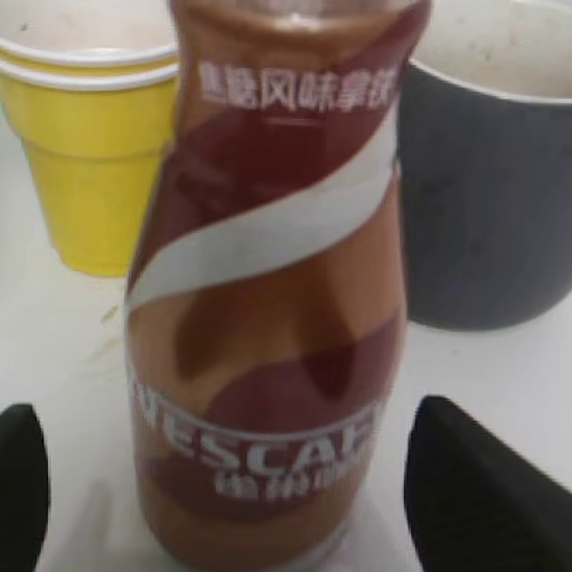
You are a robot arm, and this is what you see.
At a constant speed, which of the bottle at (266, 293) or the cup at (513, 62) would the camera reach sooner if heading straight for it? the bottle
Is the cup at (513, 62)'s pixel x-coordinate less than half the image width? no
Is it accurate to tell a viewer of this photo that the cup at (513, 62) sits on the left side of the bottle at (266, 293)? no
